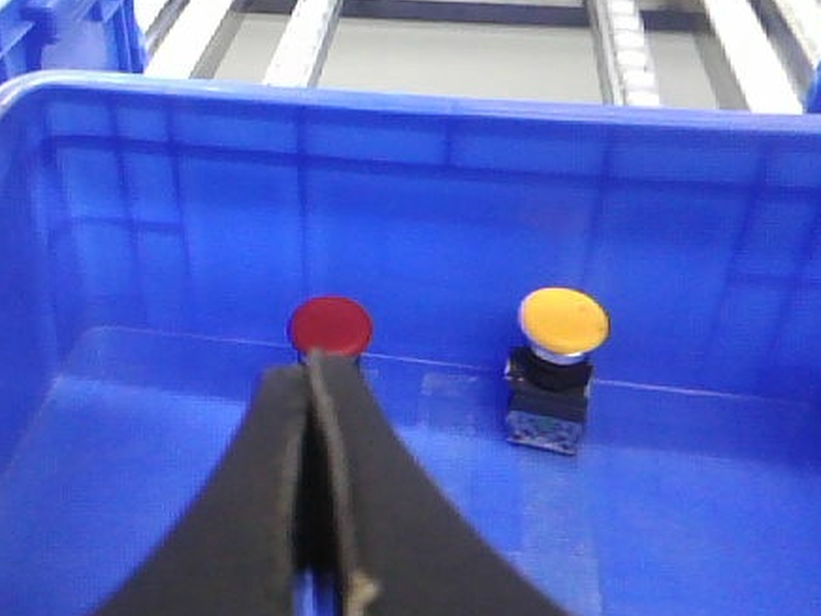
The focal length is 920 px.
The yellow cap located at (563, 321) is approximately 4 cm in width.
The distance from the camera to the yellow cap located at (563, 321) comes out to 40 cm.
